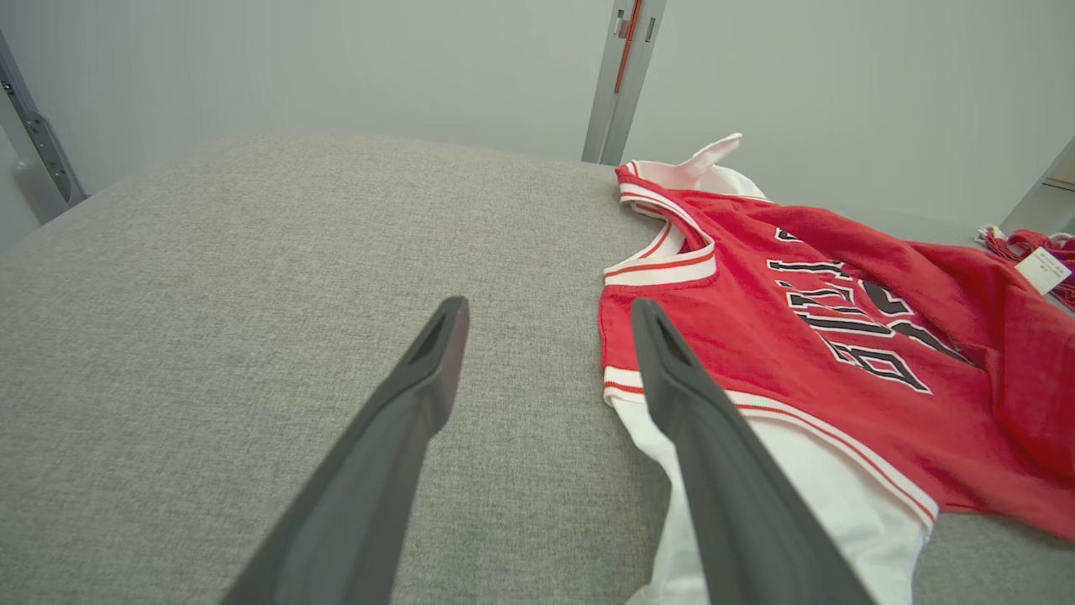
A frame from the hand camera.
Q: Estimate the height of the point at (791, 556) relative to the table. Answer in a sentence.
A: It's 11.9cm up.
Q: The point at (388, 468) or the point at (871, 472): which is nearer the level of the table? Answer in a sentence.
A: It's the point at (871, 472).
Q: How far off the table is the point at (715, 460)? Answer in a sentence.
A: Its height is 11.3cm.
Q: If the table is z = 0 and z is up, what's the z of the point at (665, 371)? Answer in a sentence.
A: It's 11.0cm up.
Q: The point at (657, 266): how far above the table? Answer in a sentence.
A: It's 2.4cm up.
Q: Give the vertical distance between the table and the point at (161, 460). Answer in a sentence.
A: Its height is 0.0cm.
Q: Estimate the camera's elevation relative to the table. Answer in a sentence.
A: The camera is at 17.2cm.
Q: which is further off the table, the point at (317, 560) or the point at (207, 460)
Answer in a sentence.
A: The point at (317, 560) is higher.
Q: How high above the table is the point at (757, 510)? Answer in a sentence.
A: Its height is 11.7cm.
